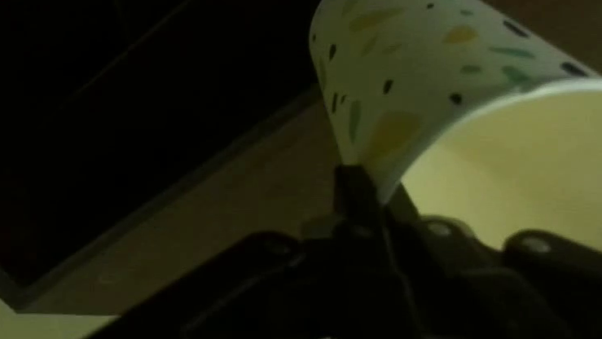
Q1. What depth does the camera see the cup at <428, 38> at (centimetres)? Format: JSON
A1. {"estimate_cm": 17.4}

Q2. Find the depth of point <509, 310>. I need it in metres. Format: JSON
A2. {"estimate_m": 0.098}

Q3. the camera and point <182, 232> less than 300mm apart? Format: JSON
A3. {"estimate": false}

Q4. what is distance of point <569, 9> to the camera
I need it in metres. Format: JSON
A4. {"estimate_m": 0.319}

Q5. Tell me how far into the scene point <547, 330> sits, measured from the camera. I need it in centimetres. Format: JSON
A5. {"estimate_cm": 9.3}

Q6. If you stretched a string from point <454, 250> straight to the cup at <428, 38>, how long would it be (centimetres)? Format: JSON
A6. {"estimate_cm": 7.4}

